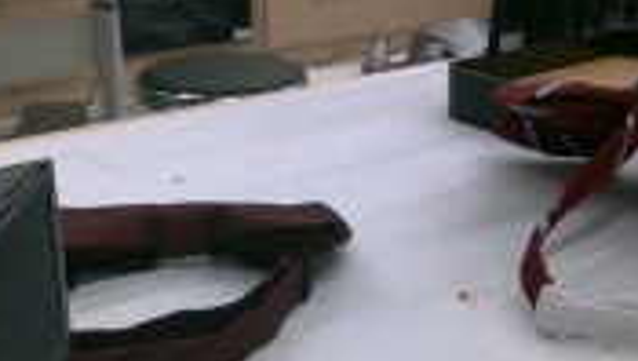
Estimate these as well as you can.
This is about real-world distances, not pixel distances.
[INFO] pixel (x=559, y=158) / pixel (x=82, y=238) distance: 23.7 cm
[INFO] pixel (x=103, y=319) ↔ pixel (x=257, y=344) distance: 5.4 cm
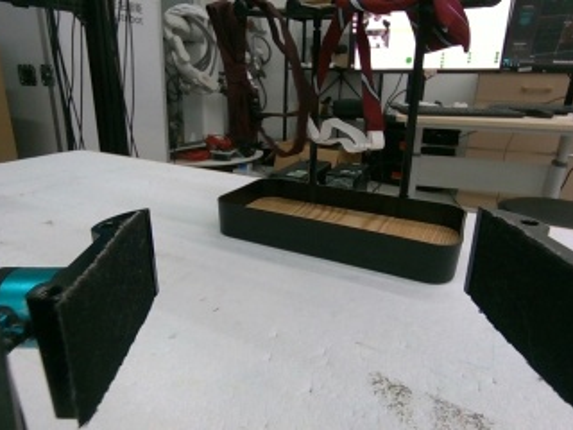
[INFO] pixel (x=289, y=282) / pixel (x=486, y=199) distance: 246.4 cm
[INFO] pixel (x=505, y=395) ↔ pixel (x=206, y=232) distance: 24.8 cm
